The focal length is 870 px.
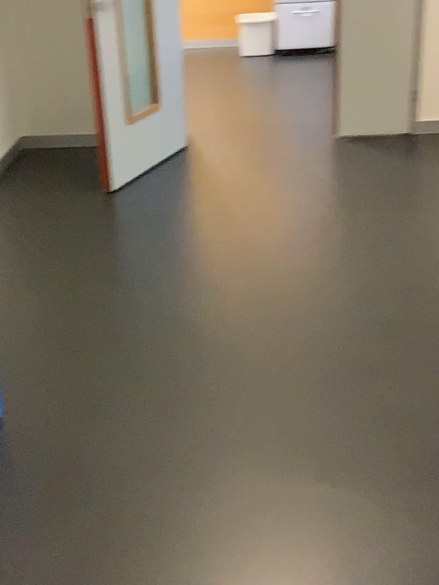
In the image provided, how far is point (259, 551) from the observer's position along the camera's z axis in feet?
6.72

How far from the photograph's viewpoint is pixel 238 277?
3.43 metres

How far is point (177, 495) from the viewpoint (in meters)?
2.25

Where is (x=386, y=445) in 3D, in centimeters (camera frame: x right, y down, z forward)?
(45, 41, 240)

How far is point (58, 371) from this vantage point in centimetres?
285

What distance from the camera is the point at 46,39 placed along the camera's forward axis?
4.91 meters

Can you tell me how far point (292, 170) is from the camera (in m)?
4.66

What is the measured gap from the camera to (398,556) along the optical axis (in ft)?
6.60

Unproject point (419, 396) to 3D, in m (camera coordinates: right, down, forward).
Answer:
(0.59, 0.31, 2.60)

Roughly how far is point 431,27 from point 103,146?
6.61 ft

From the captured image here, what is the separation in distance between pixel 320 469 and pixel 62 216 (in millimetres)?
2269

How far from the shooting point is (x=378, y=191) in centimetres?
427

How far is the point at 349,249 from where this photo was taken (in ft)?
11.9

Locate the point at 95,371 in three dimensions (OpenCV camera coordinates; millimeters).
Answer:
(-404, 256, 2837)
